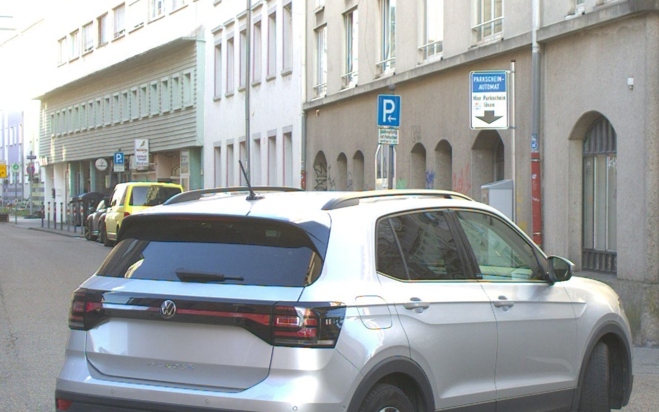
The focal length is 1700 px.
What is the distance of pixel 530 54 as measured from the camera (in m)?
22.5

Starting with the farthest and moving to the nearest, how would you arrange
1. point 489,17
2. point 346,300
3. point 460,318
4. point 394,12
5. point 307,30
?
point 307,30
point 394,12
point 489,17
point 460,318
point 346,300

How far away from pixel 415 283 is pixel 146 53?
58.9 meters

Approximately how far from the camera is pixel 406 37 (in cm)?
3081

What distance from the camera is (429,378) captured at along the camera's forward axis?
8.12 m

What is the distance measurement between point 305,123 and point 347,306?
3335 centimetres

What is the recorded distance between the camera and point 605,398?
994 cm

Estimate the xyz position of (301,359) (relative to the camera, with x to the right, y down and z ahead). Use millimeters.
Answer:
(-127, 694, 7695)

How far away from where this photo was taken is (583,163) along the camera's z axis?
2068cm

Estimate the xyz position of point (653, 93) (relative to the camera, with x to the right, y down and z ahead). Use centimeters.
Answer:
(348, -119, 1827)

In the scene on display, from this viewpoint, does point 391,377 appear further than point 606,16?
No

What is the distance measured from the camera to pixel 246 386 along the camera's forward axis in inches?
307

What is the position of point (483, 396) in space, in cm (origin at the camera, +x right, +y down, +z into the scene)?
(80, 98, 875)

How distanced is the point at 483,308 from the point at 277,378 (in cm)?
151

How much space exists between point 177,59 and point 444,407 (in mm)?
52238

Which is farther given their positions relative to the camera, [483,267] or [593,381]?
[593,381]

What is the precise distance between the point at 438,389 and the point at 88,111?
71.1 m

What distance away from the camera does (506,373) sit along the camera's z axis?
352 inches

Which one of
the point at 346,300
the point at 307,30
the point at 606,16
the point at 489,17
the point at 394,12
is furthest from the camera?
the point at 307,30

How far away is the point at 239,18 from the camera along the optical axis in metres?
51.3

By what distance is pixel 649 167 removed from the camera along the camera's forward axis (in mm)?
18352

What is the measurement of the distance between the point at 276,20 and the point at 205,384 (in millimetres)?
37449

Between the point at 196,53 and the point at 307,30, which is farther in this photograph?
the point at 196,53
